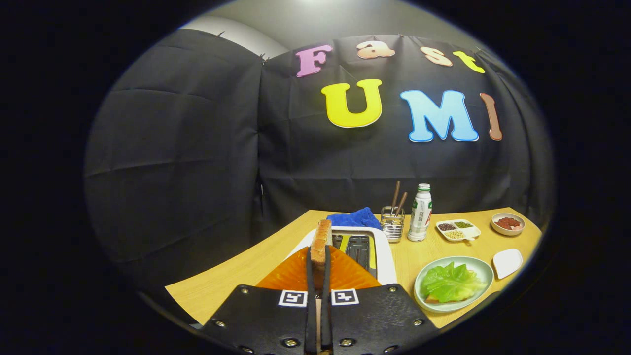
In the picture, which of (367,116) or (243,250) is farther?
(243,250)

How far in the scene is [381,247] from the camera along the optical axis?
0.550 ft

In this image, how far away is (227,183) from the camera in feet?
2.32

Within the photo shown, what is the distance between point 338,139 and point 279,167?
36.4 centimetres

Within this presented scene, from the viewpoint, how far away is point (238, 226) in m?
0.75

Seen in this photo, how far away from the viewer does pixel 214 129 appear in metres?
0.61

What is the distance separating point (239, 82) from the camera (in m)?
0.67

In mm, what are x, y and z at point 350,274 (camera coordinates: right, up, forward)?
(21, -73, 88)

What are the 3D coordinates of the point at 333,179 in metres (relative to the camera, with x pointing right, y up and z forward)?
(0.066, 0.003, 0.755)

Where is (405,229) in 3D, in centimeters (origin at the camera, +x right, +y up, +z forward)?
(31.6, -20.7, 50.1)

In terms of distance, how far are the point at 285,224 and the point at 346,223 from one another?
1.738ft

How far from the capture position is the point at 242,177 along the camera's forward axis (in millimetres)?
793

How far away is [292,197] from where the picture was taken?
0.85m

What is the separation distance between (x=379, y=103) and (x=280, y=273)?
77.9cm

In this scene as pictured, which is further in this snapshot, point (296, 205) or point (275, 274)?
point (296, 205)

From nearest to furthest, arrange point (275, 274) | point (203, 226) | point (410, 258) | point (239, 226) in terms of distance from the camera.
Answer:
point (275, 274) → point (410, 258) → point (203, 226) → point (239, 226)

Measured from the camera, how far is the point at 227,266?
300mm

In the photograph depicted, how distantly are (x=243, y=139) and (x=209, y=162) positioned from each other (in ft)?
0.83

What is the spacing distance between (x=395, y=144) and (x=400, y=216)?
36.0 centimetres

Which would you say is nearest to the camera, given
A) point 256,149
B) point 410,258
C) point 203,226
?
point 410,258

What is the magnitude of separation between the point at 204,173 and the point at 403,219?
816 mm

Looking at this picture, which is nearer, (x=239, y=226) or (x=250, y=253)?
(x=250, y=253)

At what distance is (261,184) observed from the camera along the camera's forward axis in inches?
36.09
